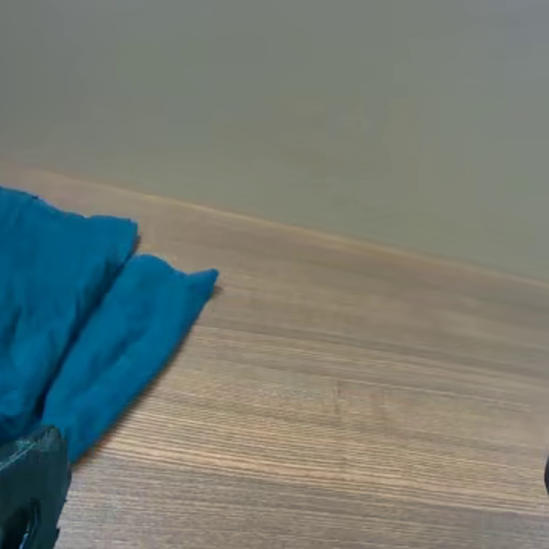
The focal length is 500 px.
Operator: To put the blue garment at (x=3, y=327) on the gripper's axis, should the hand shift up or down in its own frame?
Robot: down
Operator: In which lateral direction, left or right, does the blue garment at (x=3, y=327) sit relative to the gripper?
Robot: left
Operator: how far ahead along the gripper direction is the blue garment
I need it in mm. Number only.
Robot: 191
